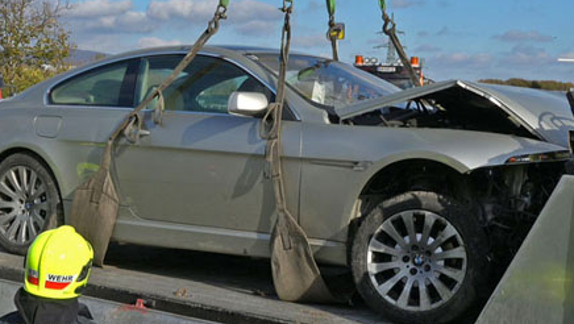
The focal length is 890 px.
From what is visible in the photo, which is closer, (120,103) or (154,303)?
(154,303)

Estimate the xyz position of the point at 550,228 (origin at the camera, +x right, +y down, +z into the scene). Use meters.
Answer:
(1.05, 0.26, 3.53)

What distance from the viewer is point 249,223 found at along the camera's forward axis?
501 cm

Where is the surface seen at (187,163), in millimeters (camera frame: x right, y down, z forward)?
(-589, 12, 5242)

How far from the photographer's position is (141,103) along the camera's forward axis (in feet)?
17.8

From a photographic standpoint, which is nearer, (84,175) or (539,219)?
(539,219)

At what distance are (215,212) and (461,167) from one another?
151 centimetres

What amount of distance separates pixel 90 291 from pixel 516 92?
254 cm

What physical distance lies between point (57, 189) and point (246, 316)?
2233 millimetres

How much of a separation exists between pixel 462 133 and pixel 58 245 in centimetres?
237

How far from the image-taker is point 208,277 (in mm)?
5443

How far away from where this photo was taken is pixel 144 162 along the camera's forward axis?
17.7 ft

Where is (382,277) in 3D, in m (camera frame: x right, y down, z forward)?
(0.49, 0.59, 4.55)

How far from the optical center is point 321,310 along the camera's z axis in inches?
179

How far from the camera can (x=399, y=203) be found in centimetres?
448

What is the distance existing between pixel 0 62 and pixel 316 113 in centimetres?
1774

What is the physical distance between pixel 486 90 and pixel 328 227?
1.11m

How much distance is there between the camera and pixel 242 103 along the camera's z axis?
4.88m

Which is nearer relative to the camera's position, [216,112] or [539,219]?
[539,219]

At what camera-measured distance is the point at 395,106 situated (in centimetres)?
522

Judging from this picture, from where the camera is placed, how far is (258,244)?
4.98 metres

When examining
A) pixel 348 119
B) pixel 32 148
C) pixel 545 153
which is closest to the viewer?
pixel 545 153

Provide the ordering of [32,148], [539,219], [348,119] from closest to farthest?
[539,219] < [348,119] < [32,148]
